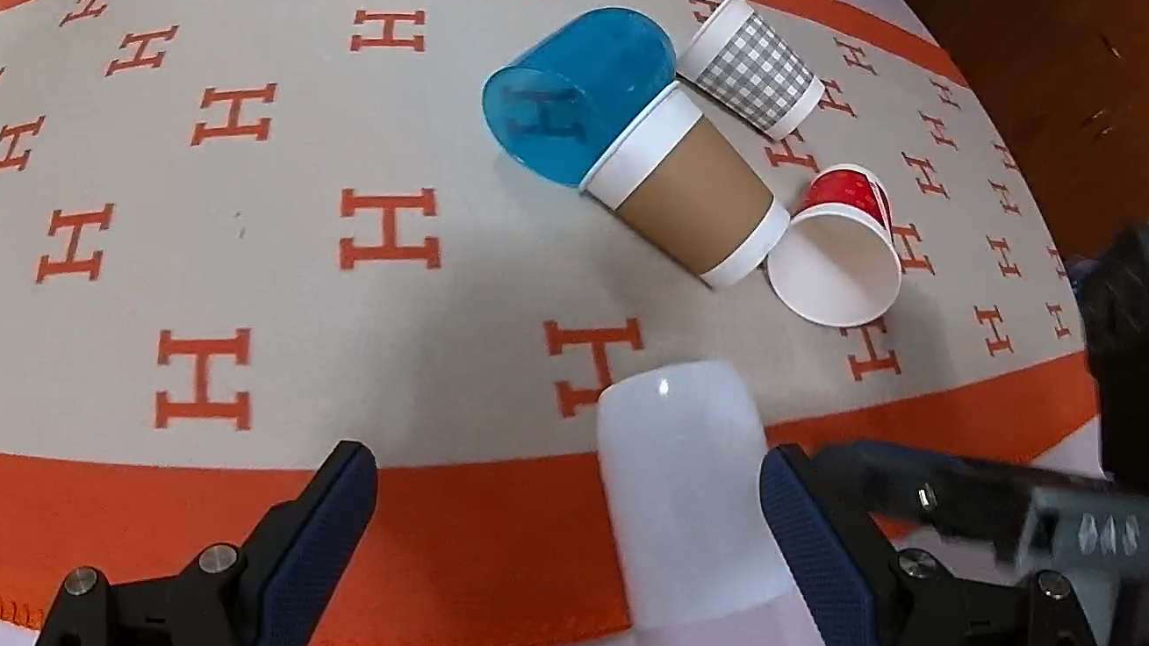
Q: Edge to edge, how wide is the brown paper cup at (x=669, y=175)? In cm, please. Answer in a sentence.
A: The span of the brown paper cup at (x=669, y=175) from edge to edge is 5.8 centimetres.
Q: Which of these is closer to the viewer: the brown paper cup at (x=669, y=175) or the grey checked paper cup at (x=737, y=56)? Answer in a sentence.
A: Of the brown paper cup at (x=669, y=175) and the grey checked paper cup at (x=737, y=56), the camera is closer to the brown paper cup.
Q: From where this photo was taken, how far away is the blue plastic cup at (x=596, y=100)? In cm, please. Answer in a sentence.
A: The range from the camera to the blue plastic cup at (x=596, y=100) is 22.8 centimetres.
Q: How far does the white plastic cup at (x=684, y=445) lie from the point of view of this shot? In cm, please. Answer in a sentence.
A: Measured from the camera, the white plastic cup at (x=684, y=445) is 17.9 centimetres away.
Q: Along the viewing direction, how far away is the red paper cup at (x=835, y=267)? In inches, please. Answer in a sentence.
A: The estimated depth of the red paper cup at (x=835, y=267) from the camera is 10.2 inches.
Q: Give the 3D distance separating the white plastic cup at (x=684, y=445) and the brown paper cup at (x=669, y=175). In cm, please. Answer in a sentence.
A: The distance from the white plastic cup at (x=684, y=445) to the brown paper cup at (x=669, y=175) is 11.2 centimetres.
